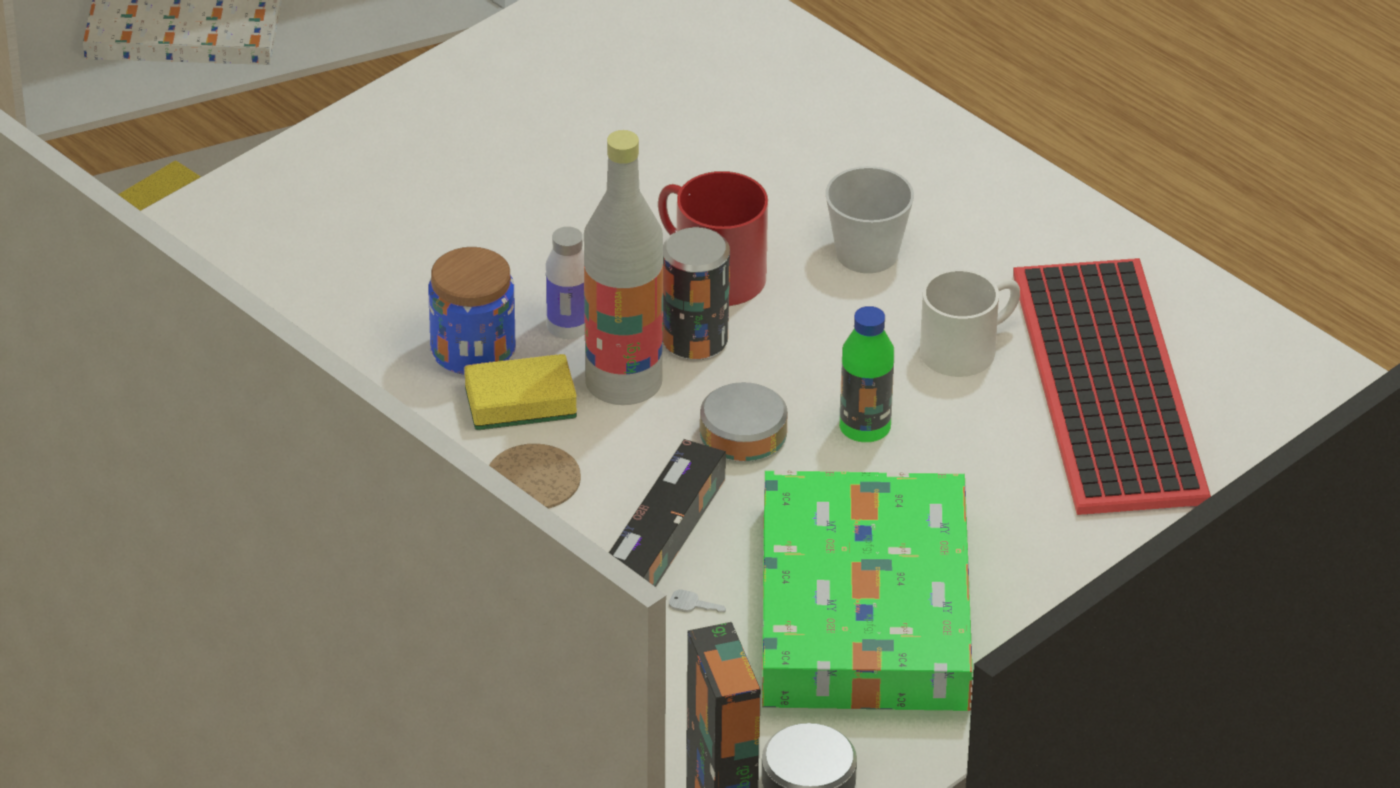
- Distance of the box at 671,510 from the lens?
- About 14.4 feet
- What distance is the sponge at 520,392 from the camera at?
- About 14.9 feet
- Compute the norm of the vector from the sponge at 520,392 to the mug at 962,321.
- About 1.4 feet
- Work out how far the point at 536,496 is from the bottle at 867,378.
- About 1.1 feet
